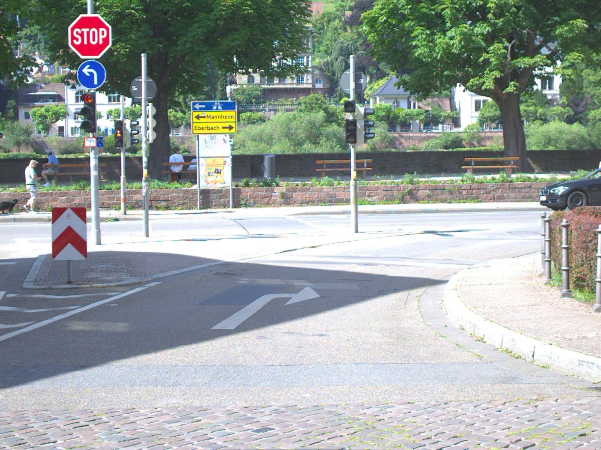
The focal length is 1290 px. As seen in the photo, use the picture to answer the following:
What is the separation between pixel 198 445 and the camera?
25.2ft

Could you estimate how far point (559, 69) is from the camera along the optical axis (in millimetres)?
54469

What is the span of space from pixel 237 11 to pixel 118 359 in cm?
3319

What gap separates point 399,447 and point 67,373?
4098 mm

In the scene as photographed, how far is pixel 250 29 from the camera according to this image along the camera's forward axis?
44585 mm

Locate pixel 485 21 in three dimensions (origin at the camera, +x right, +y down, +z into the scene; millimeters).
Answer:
(7403, -8131, 51694)

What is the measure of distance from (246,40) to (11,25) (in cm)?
824

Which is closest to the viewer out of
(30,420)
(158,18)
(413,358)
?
(30,420)

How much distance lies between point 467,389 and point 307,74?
37.3 metres

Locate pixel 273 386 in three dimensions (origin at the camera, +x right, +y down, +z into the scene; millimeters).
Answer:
(-210, 1238, 9954)

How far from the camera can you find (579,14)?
47.8 m

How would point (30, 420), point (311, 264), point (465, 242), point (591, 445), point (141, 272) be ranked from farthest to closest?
point (465, 242) → point (311, 264) → point (141, 272) → point (30, 420) → point (591, 445)

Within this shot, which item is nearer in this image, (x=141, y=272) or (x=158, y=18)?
(x=141, y=272)

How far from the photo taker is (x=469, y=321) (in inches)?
553

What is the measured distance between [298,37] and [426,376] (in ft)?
117

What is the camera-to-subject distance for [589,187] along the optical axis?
126ft

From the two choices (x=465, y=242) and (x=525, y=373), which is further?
(x=465, y=242)

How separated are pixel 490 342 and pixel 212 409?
14.8 ft

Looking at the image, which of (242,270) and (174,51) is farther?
(174,51)

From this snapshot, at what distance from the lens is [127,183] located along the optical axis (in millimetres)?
42730

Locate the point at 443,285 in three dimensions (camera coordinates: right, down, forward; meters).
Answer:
(2.11, 0.89, 19.01)

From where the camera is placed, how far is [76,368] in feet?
36.0

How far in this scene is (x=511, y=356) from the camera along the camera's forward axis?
38.4ft
